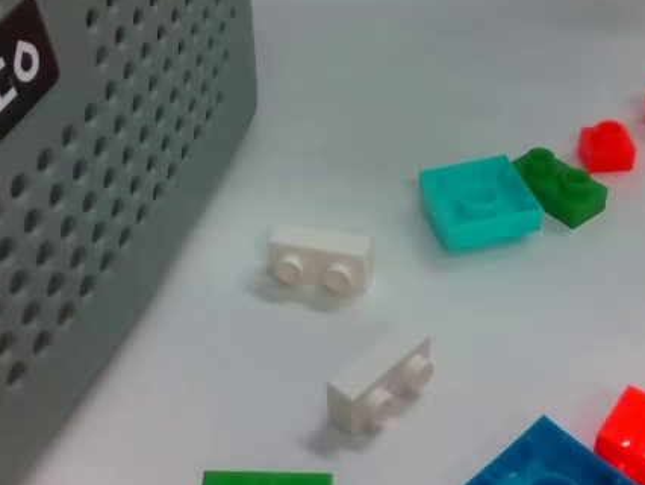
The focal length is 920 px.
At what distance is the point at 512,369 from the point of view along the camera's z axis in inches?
10.44

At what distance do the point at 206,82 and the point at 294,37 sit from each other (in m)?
0.126

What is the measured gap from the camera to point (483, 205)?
301 mm

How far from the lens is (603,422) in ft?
0.820

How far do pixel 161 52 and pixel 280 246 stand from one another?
0.071 metres

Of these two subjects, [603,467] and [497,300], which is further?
[497,300]

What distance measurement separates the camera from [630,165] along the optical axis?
0.326 m

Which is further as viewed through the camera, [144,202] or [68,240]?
[144,202]

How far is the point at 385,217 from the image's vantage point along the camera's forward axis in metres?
0.317

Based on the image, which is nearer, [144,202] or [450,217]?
[144,202]

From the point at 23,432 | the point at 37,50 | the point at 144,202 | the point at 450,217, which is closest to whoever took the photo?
the point at 37,50

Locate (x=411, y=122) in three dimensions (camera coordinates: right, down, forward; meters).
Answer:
(0.034, -0.047, 0.358)

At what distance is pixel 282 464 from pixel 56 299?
0.073 m

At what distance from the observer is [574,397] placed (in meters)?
0.256

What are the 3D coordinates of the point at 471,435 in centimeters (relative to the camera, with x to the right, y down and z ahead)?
(4.0, 5.2, 24.9)

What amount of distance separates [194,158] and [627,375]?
14.5 cm

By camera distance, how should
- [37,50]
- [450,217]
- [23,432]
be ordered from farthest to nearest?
[450,217], [23,432], [37,50]

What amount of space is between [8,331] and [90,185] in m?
0.042

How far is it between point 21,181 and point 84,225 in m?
0.030

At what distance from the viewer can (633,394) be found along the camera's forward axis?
237 millimetres

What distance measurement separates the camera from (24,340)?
0.221 meters

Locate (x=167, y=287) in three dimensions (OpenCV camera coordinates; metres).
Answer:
(-0.050, 0.014, 0.297)

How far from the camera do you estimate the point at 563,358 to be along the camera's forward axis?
267 mm
